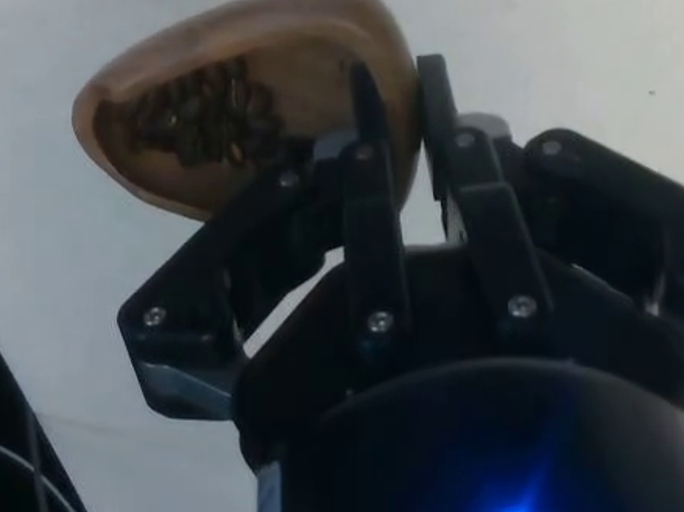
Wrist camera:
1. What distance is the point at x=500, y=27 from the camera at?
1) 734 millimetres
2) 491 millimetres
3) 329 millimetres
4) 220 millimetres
2
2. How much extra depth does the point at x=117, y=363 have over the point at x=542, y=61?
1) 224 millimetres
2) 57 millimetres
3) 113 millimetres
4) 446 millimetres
1
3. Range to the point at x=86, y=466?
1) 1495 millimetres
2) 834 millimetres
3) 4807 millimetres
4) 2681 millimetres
2
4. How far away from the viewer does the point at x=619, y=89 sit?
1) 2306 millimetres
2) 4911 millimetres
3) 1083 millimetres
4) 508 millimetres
4
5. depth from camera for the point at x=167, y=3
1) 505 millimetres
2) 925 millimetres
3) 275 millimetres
1
